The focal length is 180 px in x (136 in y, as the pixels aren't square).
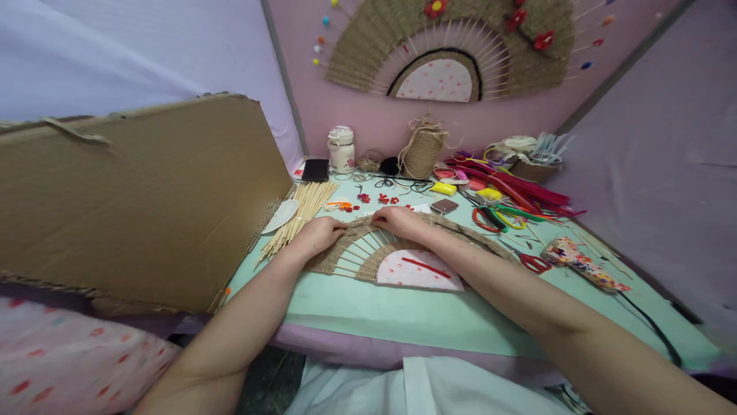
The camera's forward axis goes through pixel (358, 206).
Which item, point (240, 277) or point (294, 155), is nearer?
point (240, 277)

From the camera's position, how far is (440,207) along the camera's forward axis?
0.46 meters

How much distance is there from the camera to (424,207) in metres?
0.47

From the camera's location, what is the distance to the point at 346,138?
0.53 metres

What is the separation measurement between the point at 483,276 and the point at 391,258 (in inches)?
5.56

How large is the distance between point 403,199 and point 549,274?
0.34m

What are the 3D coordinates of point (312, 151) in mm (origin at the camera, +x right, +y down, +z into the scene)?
(-169, -267, 660)

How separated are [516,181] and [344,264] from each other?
54.0cm

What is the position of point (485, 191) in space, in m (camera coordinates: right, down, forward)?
(0.364, -0.058, 0.523)

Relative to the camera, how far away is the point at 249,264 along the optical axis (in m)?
0.34

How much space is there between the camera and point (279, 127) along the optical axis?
494 millimetres

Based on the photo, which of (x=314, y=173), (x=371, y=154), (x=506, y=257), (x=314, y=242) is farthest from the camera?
(x=314, y=173)

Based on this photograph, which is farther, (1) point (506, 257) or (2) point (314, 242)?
(1) point (506, 257)

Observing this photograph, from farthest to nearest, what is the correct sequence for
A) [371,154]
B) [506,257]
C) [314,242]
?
[371,154], [506,257], [314,242]

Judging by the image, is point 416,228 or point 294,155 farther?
point 294,155

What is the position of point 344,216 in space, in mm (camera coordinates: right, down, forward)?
(-38, 30, 456)

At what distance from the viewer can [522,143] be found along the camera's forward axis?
1.603 ft

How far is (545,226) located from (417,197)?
1.028 feet

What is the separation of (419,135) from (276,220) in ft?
1.54

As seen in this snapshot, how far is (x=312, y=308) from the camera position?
285mm

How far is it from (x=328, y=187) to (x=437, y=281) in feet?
1.35

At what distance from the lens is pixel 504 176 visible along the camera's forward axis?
1.683 ft

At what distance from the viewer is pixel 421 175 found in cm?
59.8
